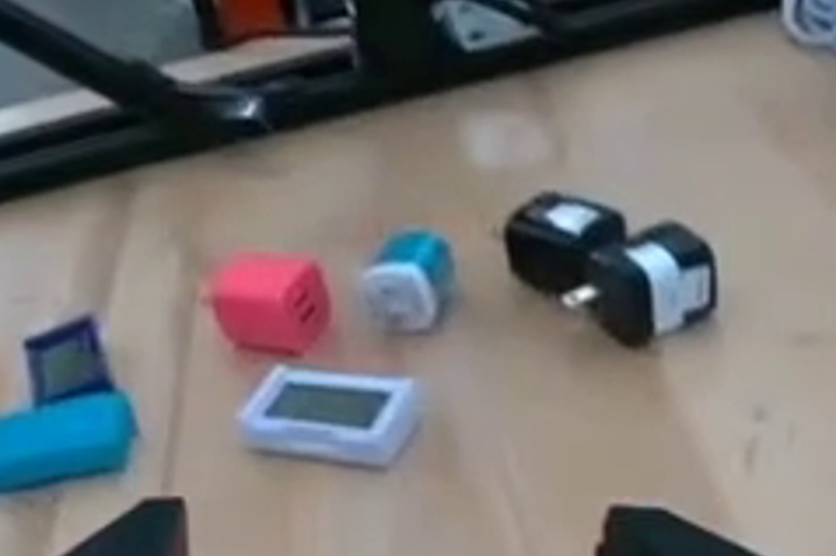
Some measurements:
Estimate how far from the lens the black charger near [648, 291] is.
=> 409 mm
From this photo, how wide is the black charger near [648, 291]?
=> 47 mm
